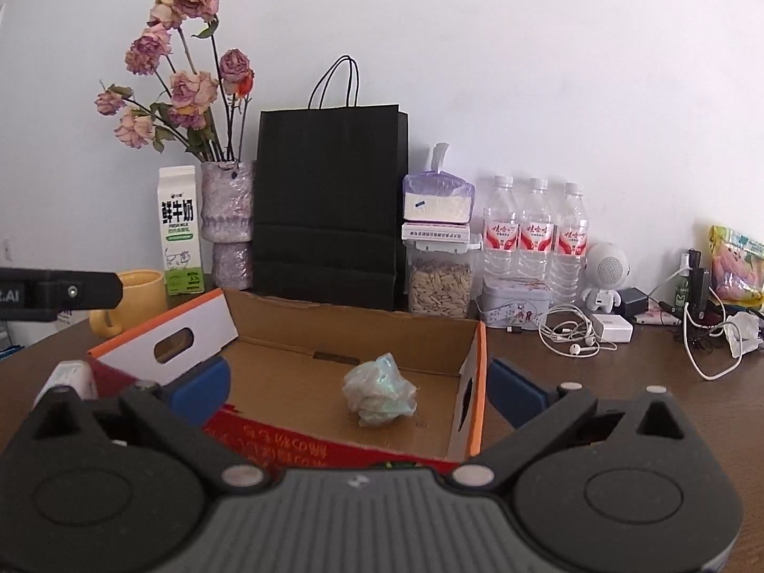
Estimate the crumpled iridescent wrapper ball's real width, not how big it looks in the image. Answer: 5.8 cm
